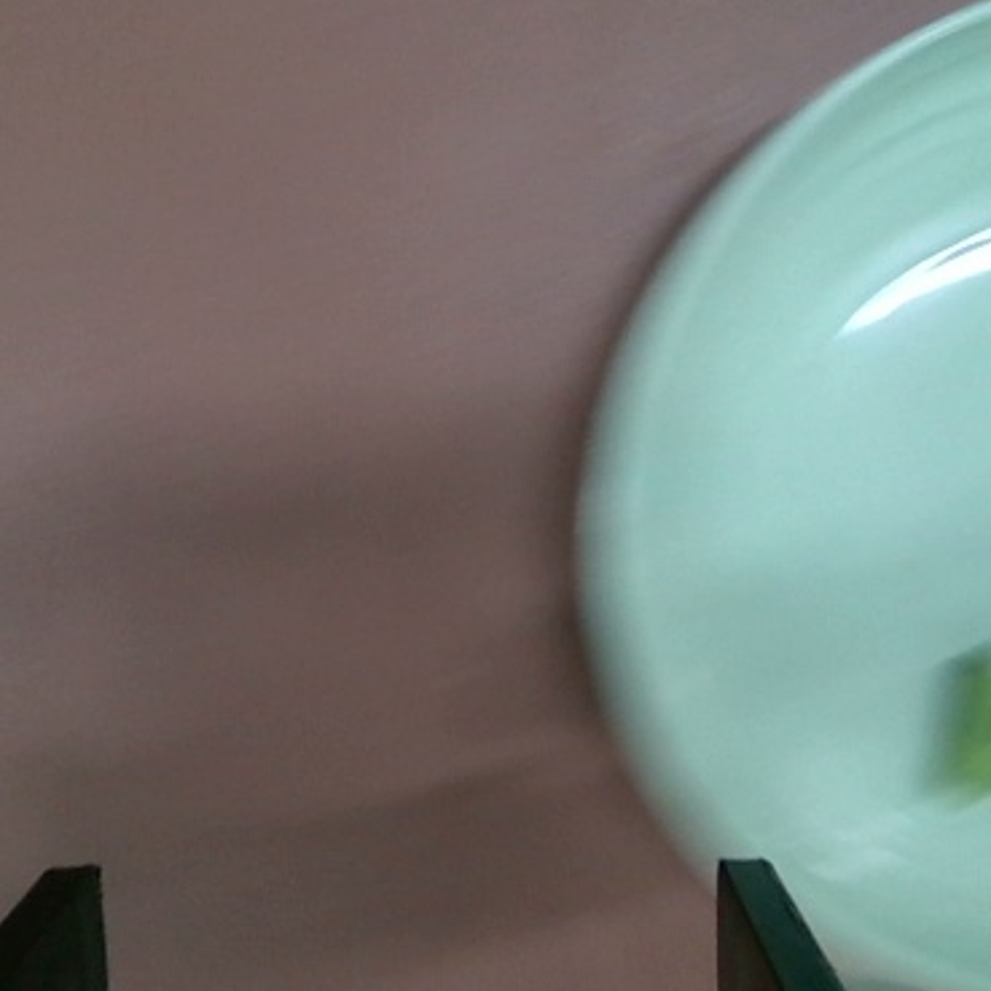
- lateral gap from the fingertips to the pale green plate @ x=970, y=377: right by 11.1cm
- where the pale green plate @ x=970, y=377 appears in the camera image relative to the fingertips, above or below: above
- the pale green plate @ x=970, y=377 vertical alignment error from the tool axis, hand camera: up by 7.9cm
